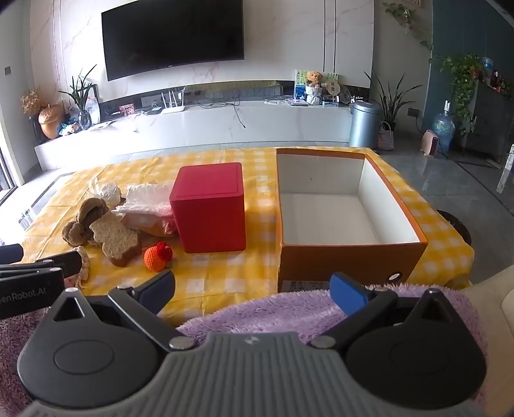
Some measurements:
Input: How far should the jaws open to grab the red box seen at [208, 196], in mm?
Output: 114
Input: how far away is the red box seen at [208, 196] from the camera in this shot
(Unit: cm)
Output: 36.4
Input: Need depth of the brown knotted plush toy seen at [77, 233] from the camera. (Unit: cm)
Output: 40.4
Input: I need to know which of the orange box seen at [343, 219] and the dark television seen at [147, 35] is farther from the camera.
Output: dark television
